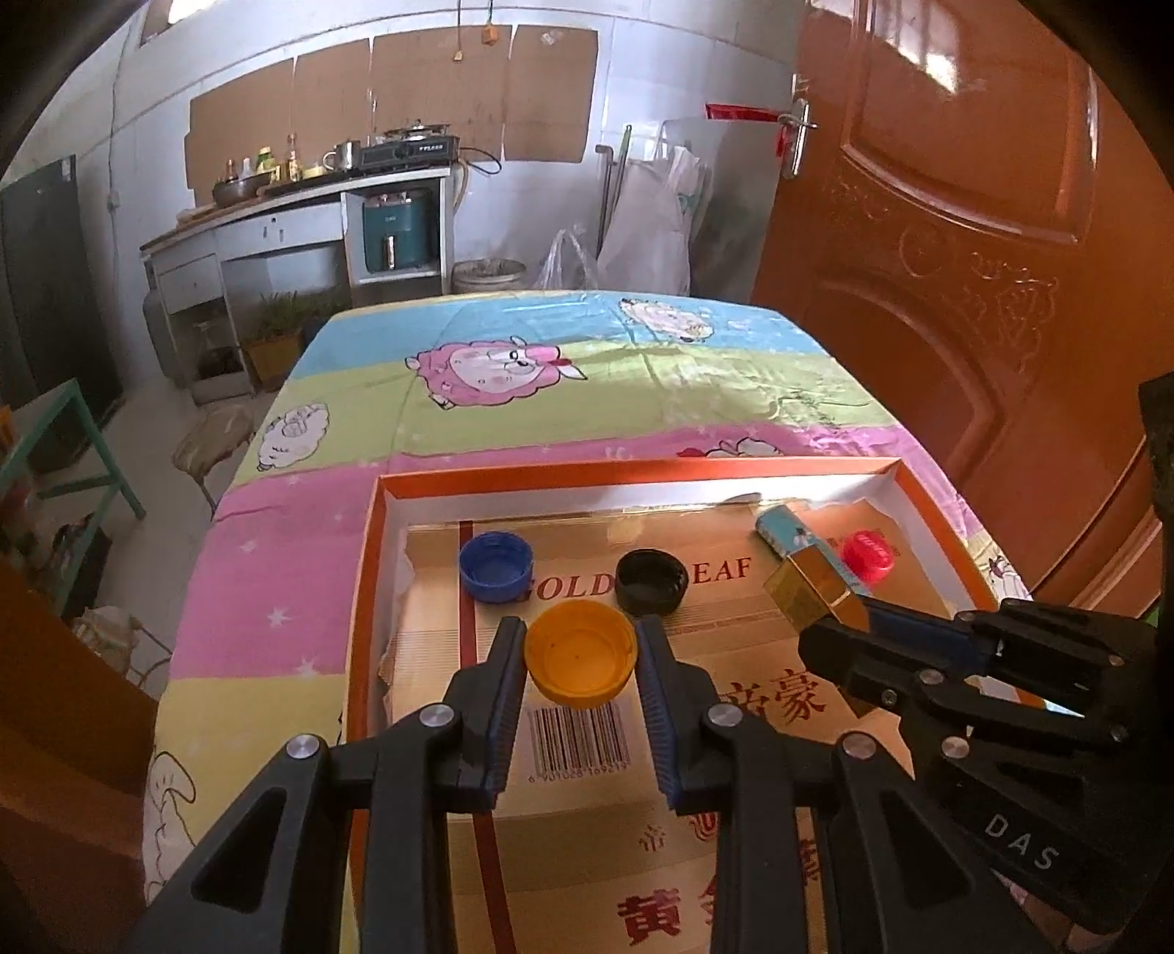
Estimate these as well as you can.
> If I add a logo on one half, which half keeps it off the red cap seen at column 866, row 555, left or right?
Left.
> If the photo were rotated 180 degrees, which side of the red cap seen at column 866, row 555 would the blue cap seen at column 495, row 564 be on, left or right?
Right.
